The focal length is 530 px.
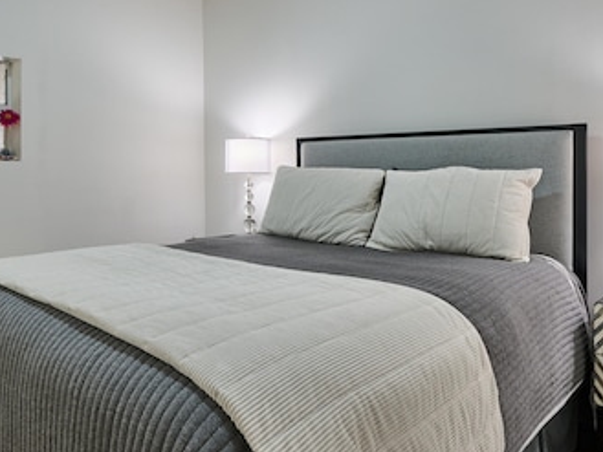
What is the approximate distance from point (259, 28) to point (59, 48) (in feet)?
4.16

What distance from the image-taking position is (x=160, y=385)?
95 centimetres

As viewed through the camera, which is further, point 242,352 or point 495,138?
point 495,138

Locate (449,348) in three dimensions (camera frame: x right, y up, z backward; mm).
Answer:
(333, -268, -1204)

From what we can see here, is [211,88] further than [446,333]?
Yes

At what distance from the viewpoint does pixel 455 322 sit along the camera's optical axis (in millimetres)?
1287

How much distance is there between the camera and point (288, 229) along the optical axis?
267cm

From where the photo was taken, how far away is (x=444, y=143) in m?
2.54

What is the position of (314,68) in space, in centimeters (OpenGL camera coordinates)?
(8, 100, -323)

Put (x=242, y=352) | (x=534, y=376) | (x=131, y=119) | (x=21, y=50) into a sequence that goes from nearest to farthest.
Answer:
(x=242, y=352) < (x=534, y=376) < (x=21, y=50) < (x=131, y=119)

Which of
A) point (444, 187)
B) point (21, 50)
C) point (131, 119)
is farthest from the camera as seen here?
point (131, 119)

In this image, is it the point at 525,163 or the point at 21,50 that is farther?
the point at 21,50

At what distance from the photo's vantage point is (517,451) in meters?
1.41

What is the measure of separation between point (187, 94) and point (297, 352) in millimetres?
3244

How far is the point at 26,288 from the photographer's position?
1.47 m

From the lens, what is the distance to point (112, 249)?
208 centimetres

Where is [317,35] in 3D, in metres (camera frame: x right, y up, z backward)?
(0.10, 1.20, -3.19)

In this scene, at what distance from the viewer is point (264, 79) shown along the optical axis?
139 inches

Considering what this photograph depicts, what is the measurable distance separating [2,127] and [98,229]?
826 millimetres

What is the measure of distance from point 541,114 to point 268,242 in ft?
4.54

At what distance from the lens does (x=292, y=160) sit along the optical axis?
3448 millimetres

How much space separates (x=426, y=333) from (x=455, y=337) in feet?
0.32

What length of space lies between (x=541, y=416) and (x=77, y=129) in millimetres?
2955
